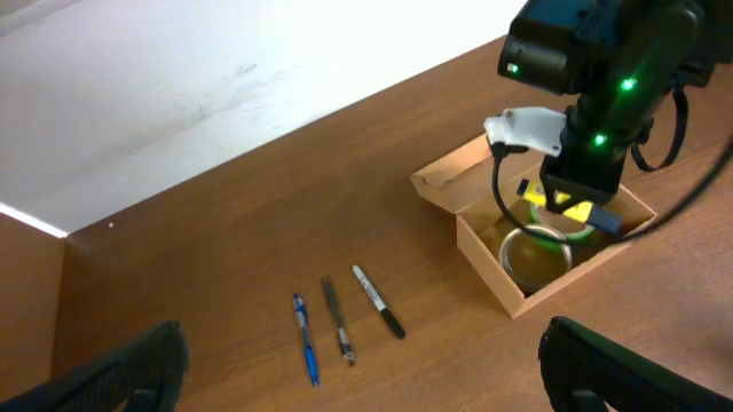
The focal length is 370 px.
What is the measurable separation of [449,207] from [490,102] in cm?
29.8

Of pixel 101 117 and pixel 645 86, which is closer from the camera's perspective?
pixel 645 86

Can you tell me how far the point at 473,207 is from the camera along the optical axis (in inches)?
19.85

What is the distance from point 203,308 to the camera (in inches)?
24.40

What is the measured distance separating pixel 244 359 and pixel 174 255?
25.6 centimetres

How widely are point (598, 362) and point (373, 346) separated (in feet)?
1.603

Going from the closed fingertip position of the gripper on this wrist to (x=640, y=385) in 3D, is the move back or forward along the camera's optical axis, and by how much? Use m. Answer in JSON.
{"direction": "back", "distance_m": 0.033}

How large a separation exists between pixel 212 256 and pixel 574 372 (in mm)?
671

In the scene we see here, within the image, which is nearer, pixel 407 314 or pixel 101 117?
pixel 407 314

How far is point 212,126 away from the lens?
702 millimetres

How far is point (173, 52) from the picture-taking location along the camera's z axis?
573 millimetres

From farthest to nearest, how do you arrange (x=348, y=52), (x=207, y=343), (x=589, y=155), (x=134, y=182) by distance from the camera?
(x=134, y=182) → (x=348, y=52) → (x=207, y=343) → (x=589, y=155)

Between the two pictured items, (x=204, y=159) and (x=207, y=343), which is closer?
(x=207, y=343)

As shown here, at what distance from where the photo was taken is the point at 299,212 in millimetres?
673

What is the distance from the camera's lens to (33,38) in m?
0.497

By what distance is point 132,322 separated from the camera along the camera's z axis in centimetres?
63.8

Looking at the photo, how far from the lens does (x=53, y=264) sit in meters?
0.718

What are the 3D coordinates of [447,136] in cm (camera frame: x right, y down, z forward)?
(14.7, -12.9, 68.4)

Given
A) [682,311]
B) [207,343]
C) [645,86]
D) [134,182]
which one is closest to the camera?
[645,86]

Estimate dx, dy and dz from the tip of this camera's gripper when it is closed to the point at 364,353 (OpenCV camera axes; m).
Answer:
(-0.003, 0.175, 0.432)

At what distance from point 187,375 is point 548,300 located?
0.546m

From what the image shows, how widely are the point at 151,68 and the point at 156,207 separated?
0.979 feet

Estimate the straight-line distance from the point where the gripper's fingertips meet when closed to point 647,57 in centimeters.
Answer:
26.6

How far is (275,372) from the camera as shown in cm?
54.2

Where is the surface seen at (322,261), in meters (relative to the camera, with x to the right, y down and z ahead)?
(-0.074, 0.090, 0.614)

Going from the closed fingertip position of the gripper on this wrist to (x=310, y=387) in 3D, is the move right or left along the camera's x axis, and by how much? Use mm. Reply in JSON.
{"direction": "left", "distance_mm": 78}

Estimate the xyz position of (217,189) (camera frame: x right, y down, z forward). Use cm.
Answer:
(-30.2, -3.5, 74.7)
